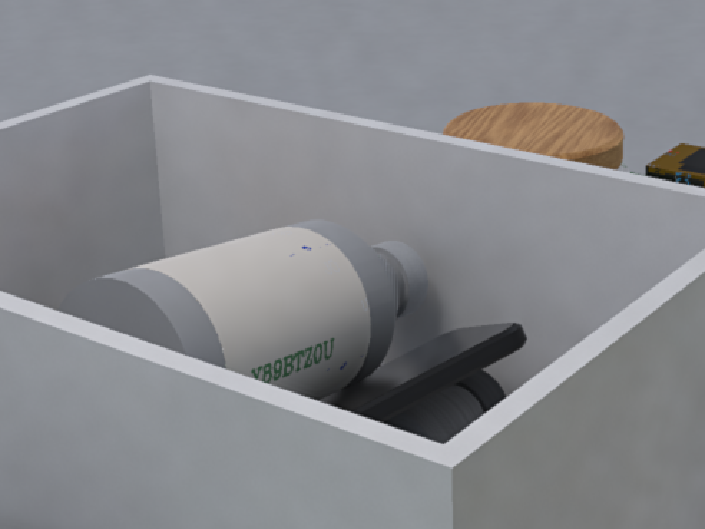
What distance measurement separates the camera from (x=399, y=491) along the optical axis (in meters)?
0.343

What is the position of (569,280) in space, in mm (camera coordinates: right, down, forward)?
(80, 6, 530)

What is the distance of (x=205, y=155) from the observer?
0.630m

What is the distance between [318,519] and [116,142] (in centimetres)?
30.4

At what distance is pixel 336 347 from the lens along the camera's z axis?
0.485 metres

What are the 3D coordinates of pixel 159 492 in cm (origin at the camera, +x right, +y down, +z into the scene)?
(-5.3, 6.3, 40.2)

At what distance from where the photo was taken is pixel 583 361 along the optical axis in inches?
14.77

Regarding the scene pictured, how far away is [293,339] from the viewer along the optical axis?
466 mm

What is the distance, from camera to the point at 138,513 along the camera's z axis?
412 mm

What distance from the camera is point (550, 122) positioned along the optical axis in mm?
610

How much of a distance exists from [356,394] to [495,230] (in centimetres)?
9.1

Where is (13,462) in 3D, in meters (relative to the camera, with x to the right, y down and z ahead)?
(-0.102, 0.060, 0.443)

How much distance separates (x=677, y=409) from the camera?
16.98 inches

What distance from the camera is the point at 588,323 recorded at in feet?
1.744

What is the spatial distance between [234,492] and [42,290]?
10.13 inches
